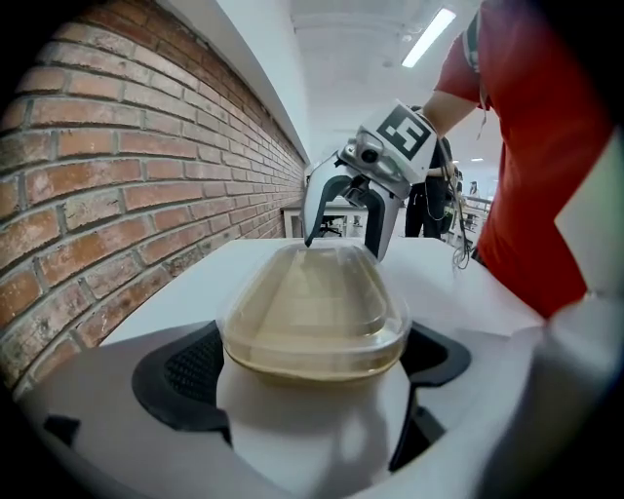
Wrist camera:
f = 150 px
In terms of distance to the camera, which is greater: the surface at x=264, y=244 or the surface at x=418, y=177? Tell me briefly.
I think the surface at x=264, y=244.
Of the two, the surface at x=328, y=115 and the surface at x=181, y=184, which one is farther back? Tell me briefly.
The surface at x=328, y=115 is further.
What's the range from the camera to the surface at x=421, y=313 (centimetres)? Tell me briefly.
14.3 centimeters.
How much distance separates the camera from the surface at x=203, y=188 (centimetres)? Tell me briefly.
38.4 centimeters from the camera.
